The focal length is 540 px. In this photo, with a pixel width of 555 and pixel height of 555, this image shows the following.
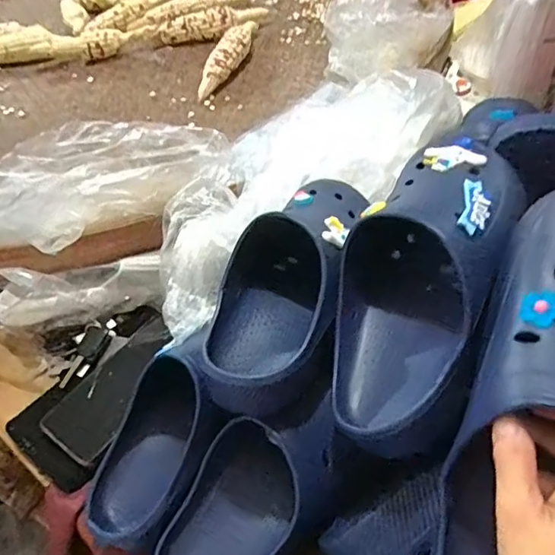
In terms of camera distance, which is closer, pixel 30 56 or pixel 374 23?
pixel 374 23

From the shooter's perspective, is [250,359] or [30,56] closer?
[250,359]

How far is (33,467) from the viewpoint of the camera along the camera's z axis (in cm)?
53.6

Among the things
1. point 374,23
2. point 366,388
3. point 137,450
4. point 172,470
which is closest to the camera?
point 366,388

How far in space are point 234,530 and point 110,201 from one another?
0.362 metres

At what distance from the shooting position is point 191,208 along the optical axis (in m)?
0.566

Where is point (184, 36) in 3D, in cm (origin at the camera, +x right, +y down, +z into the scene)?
(-18.3, -47.3, 106.7)

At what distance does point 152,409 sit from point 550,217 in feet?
1.253

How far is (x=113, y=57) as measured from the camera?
1057 mm

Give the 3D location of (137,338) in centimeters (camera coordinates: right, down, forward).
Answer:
(-15.5, 6.8, 60.3)

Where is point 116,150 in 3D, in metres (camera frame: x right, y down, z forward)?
(-0.189, -0.149, 0.638)

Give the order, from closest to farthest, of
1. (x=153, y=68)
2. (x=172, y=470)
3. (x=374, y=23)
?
1. (x=172, y=470)
2. (x=374, y=23)
3. (x=153, y=68)

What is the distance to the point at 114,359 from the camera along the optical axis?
0.593m

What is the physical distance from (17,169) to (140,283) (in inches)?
7.39

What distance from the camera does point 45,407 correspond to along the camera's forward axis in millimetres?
570

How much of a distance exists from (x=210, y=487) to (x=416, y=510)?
0.579 ft

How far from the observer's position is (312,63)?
1.019 metres

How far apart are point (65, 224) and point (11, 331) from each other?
0.170 meters

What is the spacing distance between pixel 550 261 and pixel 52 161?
20.49 inches

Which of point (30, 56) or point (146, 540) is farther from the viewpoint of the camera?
point (30, 56)

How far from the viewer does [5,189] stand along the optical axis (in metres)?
0.605

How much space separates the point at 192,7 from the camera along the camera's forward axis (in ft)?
3.628

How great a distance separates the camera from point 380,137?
1.903 ft
